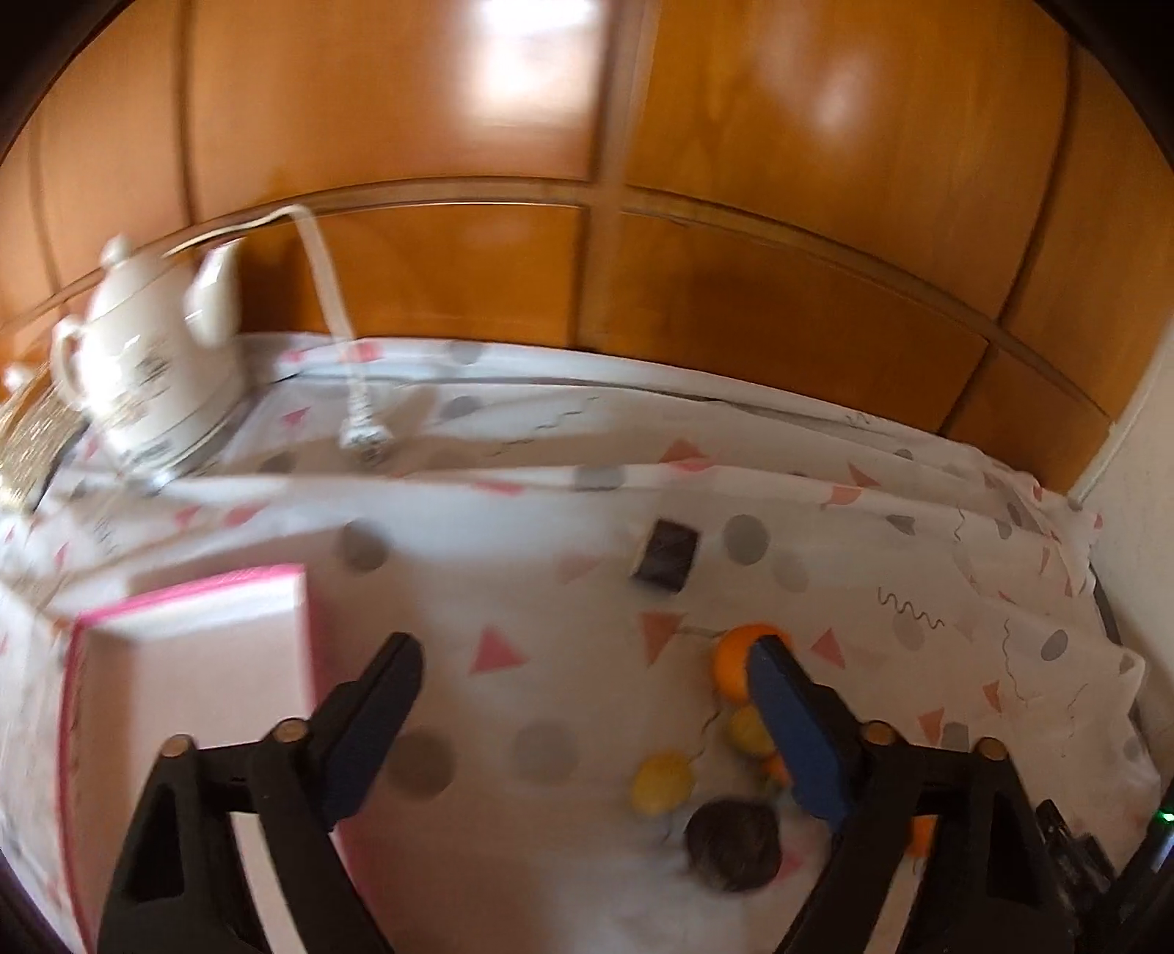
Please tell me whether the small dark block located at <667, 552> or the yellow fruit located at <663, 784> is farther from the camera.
the small dark block
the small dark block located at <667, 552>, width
2.5 cm
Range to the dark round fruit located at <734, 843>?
13.0 cm
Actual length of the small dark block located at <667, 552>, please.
3.6 cm
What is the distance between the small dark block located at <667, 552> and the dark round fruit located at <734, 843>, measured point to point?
13.7 cm
